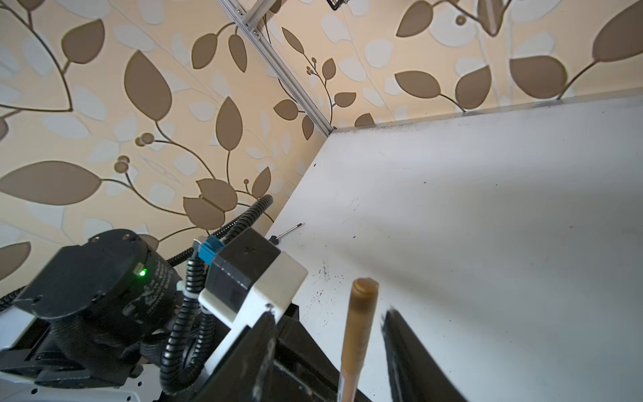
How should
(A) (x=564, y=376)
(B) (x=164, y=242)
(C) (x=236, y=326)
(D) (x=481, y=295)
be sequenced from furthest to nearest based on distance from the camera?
(B) (x=164, y=242) > (D) (x=481, y=295) > (A) (x=564, y=376) > (C) (x=236, y=326)

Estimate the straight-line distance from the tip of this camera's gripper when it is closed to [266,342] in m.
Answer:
0.026

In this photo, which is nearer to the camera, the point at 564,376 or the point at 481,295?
the point at 564,376

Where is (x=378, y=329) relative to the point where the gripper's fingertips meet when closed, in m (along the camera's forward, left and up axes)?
(0.275, -0.081, -0.156)

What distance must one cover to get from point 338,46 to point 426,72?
0.238 meters

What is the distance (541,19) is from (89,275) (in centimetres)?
60.2

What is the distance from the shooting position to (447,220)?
1.317 feet

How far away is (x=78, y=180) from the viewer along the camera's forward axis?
52.7 centimetres

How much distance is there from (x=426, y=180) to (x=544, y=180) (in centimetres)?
18.1

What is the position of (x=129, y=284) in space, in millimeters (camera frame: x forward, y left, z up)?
(138, 123, -51)

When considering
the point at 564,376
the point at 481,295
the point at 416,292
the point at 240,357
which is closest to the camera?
the point at 240,357

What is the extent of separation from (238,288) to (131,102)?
27.39 inches

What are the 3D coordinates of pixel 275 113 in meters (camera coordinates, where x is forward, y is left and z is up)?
(0.807, 0.193, 0.276)

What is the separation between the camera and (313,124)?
91.3cm

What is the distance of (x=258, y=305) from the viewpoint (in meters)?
0.112

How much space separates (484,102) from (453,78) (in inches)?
3.30

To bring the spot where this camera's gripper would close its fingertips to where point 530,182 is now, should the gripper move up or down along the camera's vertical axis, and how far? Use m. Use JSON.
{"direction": "up", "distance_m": 0.069}

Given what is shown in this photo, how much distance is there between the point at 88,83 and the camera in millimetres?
519

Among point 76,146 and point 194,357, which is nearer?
point 194,357

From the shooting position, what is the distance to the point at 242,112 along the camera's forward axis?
738mm

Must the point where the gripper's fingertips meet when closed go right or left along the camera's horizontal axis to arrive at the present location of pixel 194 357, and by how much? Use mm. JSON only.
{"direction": "left", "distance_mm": 94}

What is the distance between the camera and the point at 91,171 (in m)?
0.540

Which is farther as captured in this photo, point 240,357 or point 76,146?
point 76,146

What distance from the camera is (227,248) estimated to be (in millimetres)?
119

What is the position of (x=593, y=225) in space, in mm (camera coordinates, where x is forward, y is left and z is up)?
(282, -331, -36)

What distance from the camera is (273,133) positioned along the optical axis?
81.2 cm

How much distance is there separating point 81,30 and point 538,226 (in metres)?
0.949
